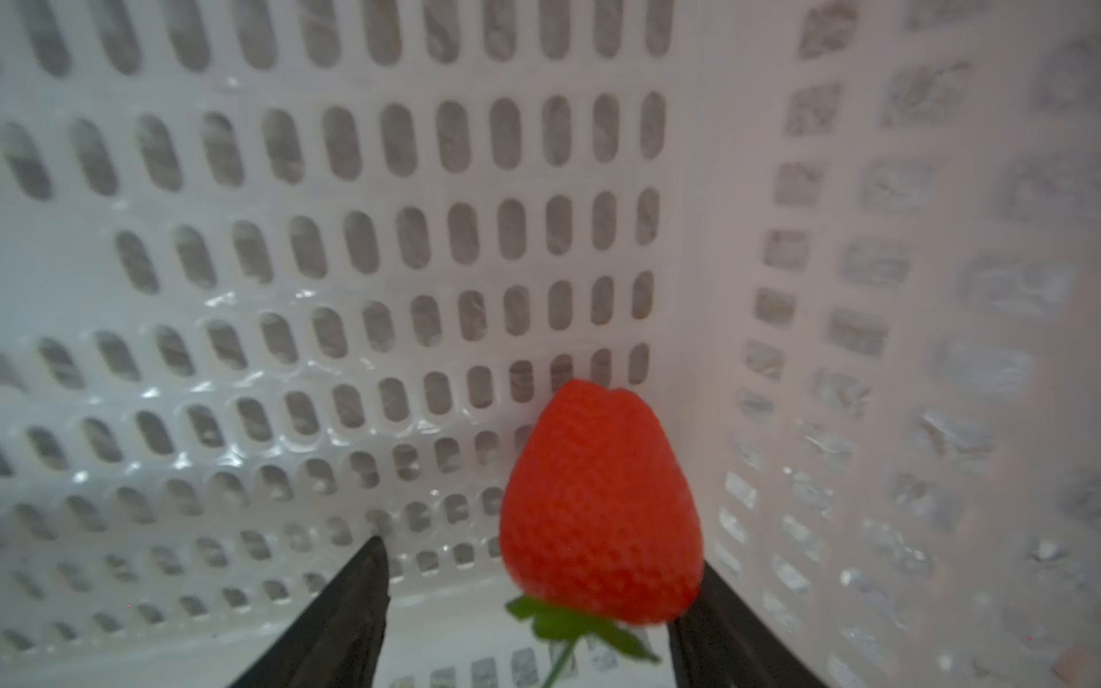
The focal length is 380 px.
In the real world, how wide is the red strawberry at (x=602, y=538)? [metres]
Just about 0.038 metres.
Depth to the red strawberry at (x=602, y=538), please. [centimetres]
Approximately 6.8 centimetres.
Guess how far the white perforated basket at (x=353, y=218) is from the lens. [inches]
Estimated at 3.0 inches.
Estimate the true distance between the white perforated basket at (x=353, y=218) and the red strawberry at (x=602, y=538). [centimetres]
Estimated: 7.3 centimetres.
